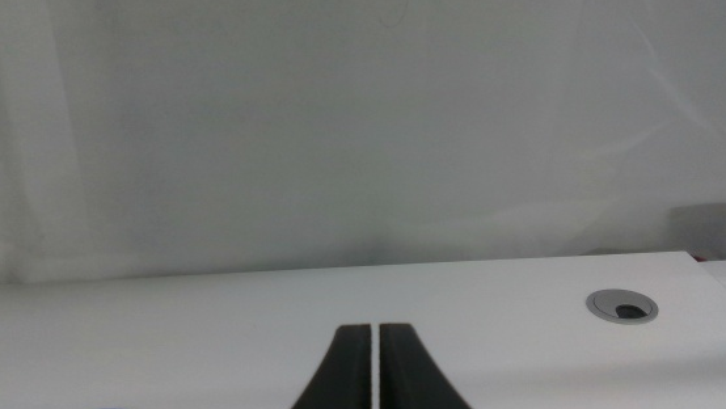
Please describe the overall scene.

A white tabletop stretches across the lower part of the view, empty apart from a round grey fitting with a dark opening towards the right. Behind it is a plain, pale grey surface with faint creases or marks. Two dark gripper fingers extend into view from the bottom edge.

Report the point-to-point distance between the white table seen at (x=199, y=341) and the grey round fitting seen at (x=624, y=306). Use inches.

14.1 in

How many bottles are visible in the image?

There are no bottles visible in the image.

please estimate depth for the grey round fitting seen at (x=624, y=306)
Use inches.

20.2 in

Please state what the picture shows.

The picture shows a largely bare white table with a round grey fitting set into its surface, in front of a plain grey backdrop, with dark gripper fingers at the bottom edge.

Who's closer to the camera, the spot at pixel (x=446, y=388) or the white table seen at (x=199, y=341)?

the spot at pixel (x=446, y=388)

